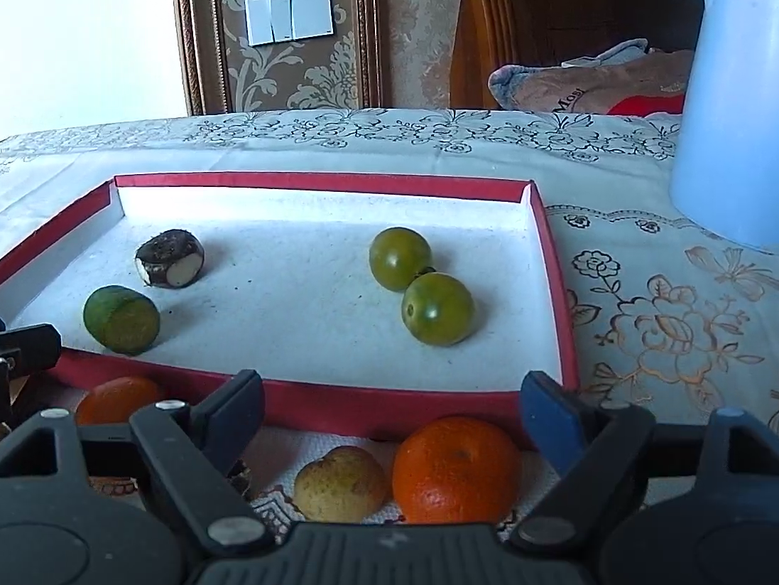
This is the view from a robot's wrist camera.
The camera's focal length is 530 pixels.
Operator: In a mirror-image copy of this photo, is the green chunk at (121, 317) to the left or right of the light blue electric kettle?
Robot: Right
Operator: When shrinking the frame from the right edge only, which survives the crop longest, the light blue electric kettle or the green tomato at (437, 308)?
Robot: The green tomato
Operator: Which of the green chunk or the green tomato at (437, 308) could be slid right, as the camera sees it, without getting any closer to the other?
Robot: The green tomato
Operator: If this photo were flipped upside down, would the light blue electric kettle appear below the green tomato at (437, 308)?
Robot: Yes
